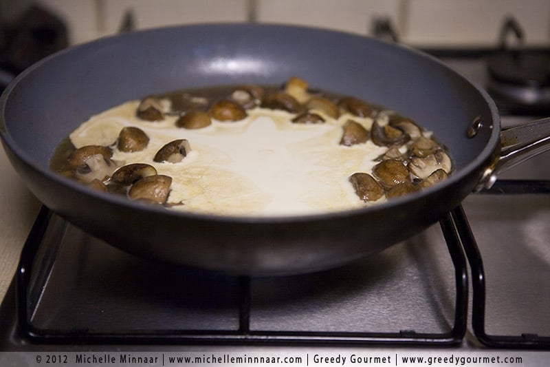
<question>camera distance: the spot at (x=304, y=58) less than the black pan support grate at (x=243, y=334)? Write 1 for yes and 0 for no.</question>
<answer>0</answer>
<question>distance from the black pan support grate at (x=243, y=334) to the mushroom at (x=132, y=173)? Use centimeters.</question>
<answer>13.0 cm</answer>
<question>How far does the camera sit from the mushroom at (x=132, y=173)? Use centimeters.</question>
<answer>62.0 cm</answer>
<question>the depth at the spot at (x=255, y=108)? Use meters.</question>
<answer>0.741 m</answer>
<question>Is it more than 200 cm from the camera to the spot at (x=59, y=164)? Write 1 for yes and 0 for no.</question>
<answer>0</answer>
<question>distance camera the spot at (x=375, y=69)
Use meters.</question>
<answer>0.758 m</answer>
